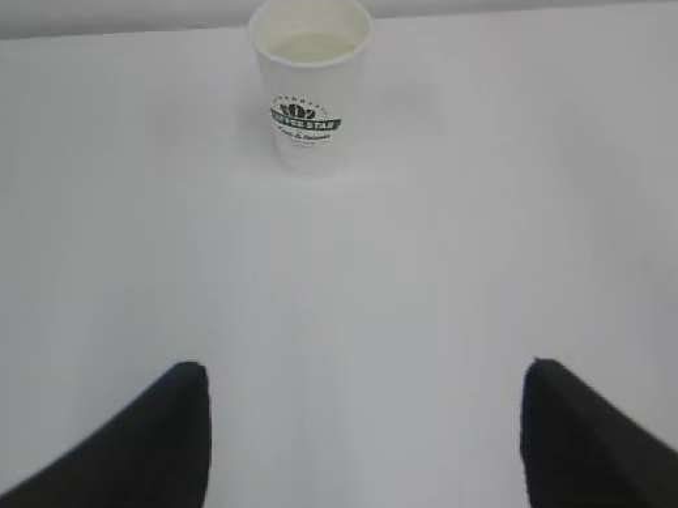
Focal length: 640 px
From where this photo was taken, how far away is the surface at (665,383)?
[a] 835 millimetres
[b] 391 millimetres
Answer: b
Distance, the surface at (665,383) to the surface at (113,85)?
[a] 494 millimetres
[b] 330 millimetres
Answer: a
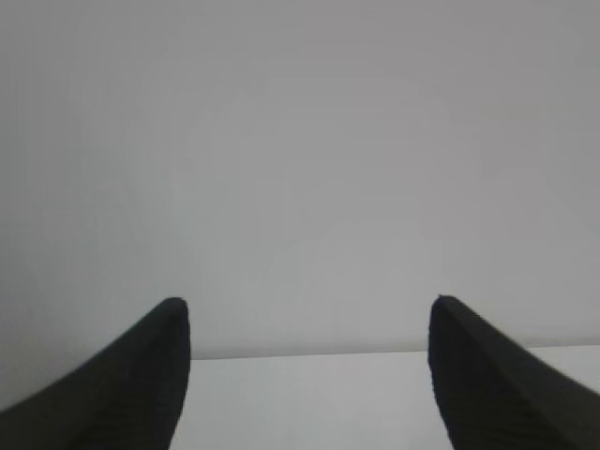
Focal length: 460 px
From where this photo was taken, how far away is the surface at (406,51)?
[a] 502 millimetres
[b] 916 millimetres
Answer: a
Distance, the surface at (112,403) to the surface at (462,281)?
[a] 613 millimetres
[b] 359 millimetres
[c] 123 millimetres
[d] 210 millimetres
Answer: a
